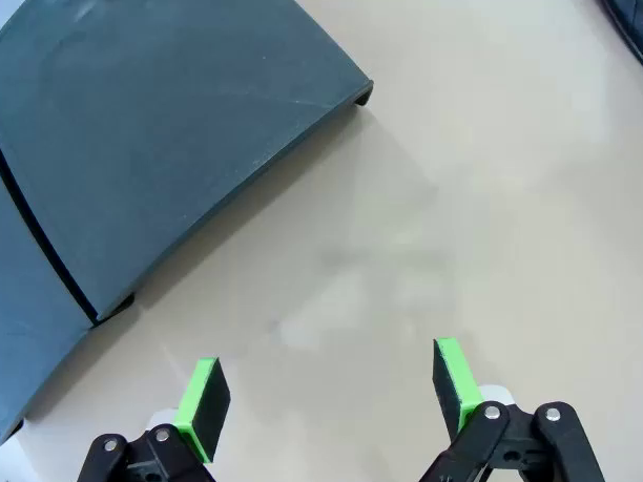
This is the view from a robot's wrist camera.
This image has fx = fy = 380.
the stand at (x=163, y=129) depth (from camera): 20.0 cm
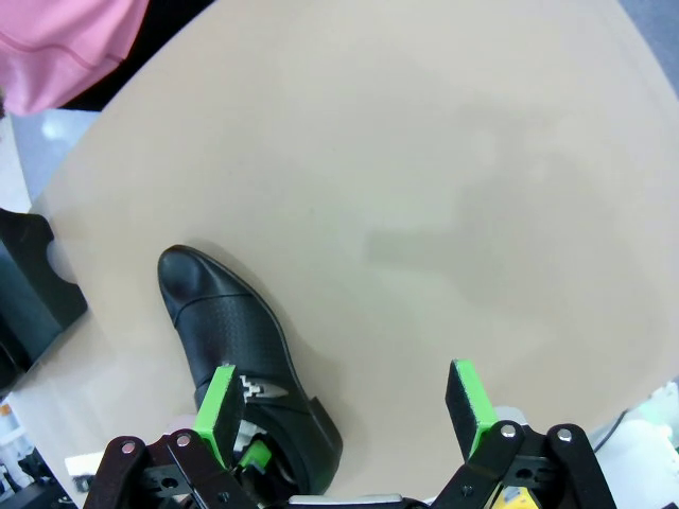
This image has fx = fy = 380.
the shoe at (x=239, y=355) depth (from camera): 32.5 cm
